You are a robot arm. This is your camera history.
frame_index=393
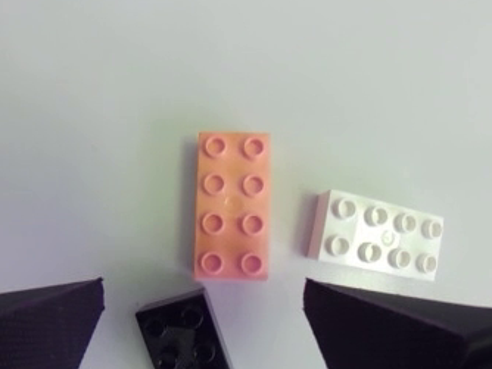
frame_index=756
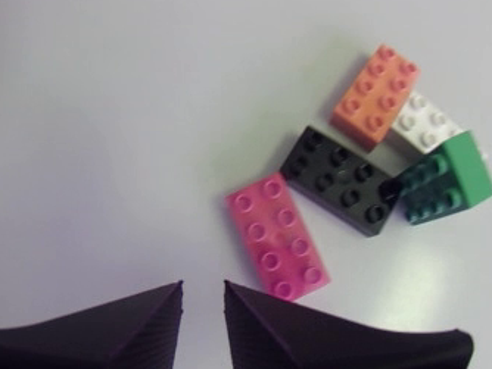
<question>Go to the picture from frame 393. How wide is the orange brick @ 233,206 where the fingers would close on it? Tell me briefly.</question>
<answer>Edge to edge, the orange brick @ 233,206 spans 3.1 cm.</answer>
